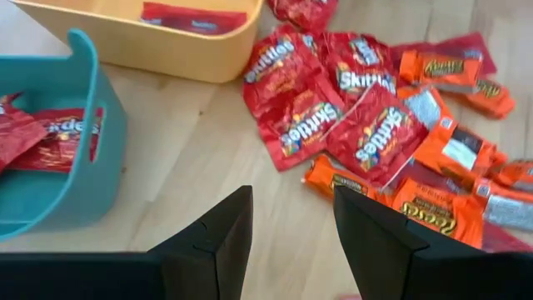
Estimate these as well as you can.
The yellow bin located at (158, 49), relative to the gripper: left side or right side? Use a full sentence.
With respect to the fingers, the yellow bin located at (158, 49) is located on the left.
What's the lateral misalignment of the teal bin located at (51, 211) relative to the jaws? Use a full sentence.
Relative to the jaws, the side-to-side position of the teal bin located at (51, 211) is 12.9 centimetres to the left.
Does the red candy packet located at (198, 21) lie on the left-hand or right-hand side of the gripper? Use a full sentence.
From the hand's current position, the red candy packet located at (198, 21) is to the left.
what's the forward distance to the teal bin located at (51, 211) from the fingertips along the gripper's axis
Use a full sentence.
The gripper's remaining advance to be level with the teal bin located at (51, 211) is 2.9 centimetres.
